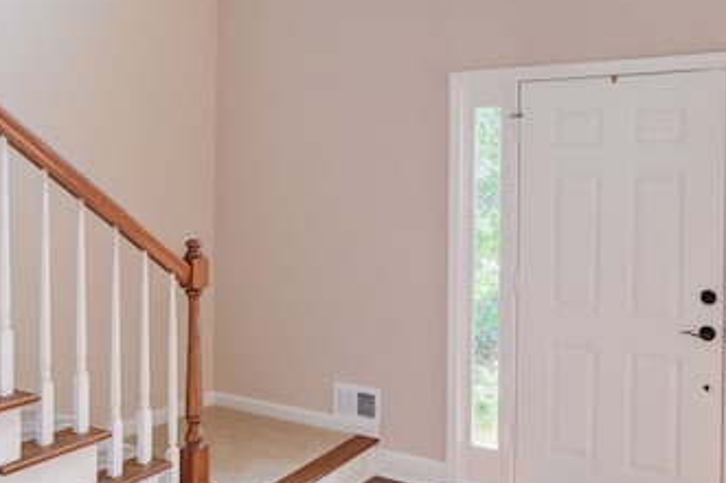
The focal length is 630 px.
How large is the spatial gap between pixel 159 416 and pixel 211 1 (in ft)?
8.13

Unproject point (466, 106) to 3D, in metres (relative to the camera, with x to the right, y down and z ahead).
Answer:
(0.54, -0.70, 3.18)

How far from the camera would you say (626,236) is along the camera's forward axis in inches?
110

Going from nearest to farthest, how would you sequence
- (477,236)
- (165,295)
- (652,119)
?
(652,119)
(477,236)
(165,295)

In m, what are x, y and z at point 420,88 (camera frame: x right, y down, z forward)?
(0.31, -0.81, 3.30)

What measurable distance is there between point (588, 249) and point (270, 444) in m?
1.98

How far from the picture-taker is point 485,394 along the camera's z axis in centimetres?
327

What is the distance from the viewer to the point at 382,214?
11.4 ft

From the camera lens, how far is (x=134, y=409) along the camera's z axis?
12.3 ft

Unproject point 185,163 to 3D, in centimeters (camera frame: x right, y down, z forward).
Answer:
(-104, -48, 396)

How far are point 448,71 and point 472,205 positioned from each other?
27.8 inches

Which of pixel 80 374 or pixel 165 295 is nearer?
pixel 80 374

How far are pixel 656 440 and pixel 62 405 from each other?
9.38 feet

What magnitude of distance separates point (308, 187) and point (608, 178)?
173 cm

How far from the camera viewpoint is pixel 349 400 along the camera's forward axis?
3.69m

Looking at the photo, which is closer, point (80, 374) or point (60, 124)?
point (80, 374)

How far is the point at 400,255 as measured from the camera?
3.45 metres

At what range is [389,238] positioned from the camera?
3.48 meters

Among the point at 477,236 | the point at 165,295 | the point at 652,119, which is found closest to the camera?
the point at 652,119

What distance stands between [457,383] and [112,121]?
2298mm

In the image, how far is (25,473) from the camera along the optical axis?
2.06 metres

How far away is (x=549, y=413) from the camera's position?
307 centimetres

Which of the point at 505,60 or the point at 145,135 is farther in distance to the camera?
the point at 145,135
